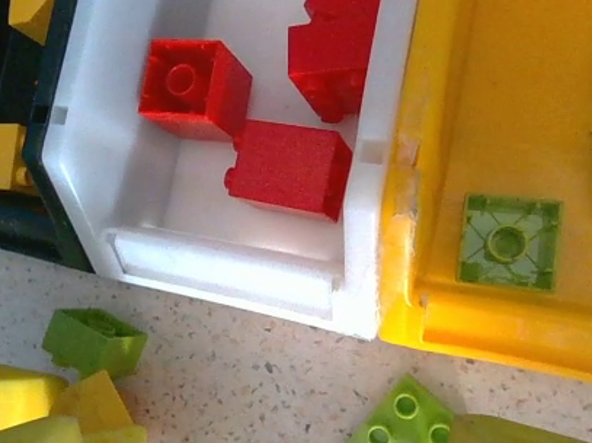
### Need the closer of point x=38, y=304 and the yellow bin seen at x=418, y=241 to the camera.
yellow bin seen at x=418, y=241

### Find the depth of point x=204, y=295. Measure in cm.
22.5

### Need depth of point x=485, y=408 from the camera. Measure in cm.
21.9

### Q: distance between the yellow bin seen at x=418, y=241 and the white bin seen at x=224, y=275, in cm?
7.6

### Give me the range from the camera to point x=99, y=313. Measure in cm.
26.4

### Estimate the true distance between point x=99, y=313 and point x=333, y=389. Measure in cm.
11.5

